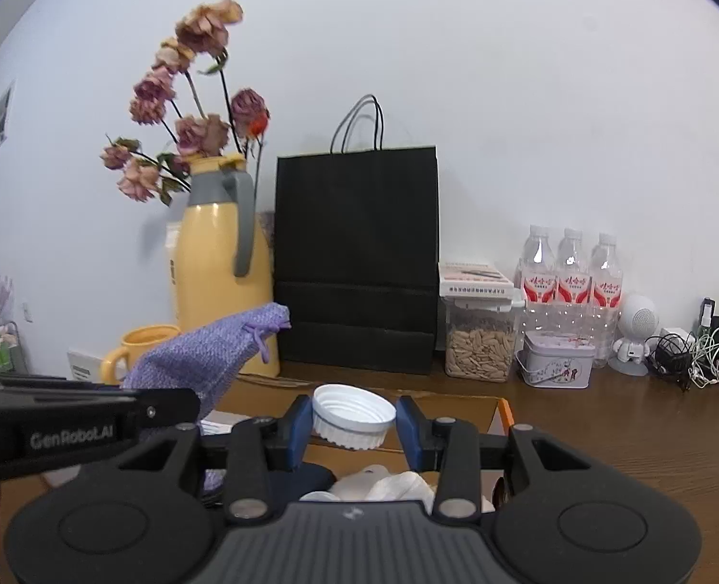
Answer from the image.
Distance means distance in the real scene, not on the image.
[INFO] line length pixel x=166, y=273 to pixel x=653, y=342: 1.03 m
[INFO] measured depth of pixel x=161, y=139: 0.69 m
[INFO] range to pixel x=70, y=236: 0.85 m
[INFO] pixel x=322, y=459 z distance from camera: 0.32 m
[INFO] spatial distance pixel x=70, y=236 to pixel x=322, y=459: 1.09 m
